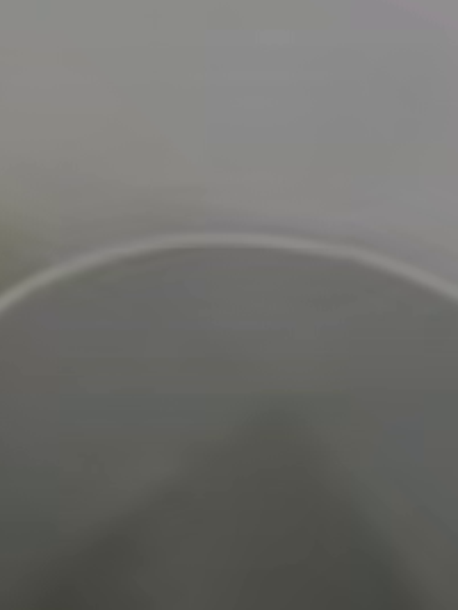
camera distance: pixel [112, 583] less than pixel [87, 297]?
No.
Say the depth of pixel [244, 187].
Approximately 13.7 inches.
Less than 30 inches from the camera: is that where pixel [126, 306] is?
Yes.
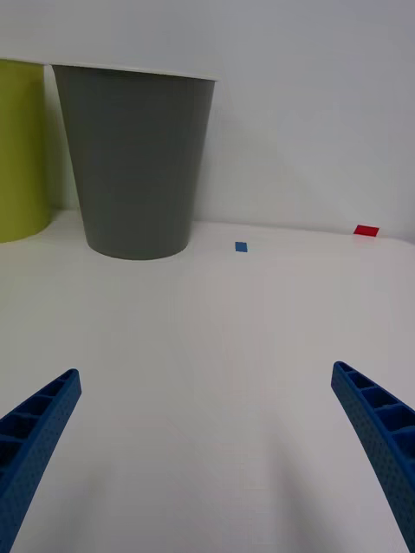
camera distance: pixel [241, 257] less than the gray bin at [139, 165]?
No.
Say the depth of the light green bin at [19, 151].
Approximately 17.4 inches.
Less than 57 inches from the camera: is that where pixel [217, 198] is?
Yes.
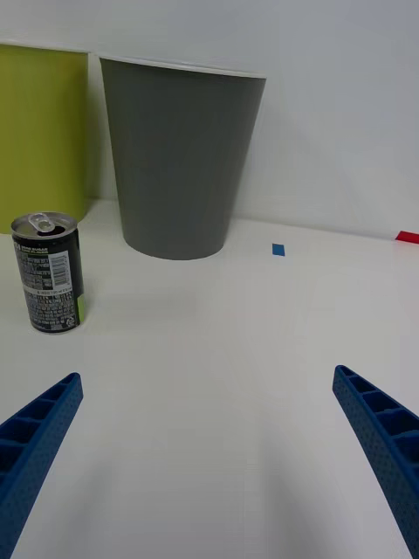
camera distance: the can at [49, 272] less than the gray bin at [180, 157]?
Yes.
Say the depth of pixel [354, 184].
Approximately 22.7 inches.
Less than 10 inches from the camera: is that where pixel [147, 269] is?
No.
